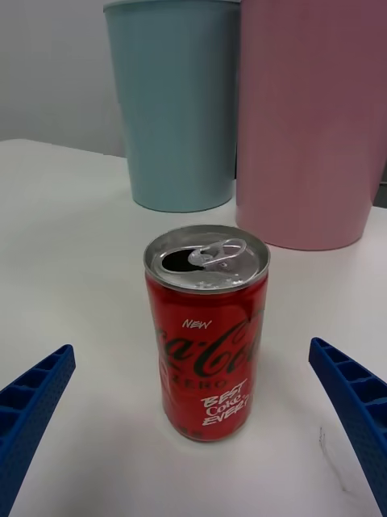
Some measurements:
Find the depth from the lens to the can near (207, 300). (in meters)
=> Approx. 0.114 m.
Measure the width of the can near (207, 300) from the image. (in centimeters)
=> Approx. 4.6 cm.
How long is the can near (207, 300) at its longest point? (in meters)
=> Approx. 0.110 m.
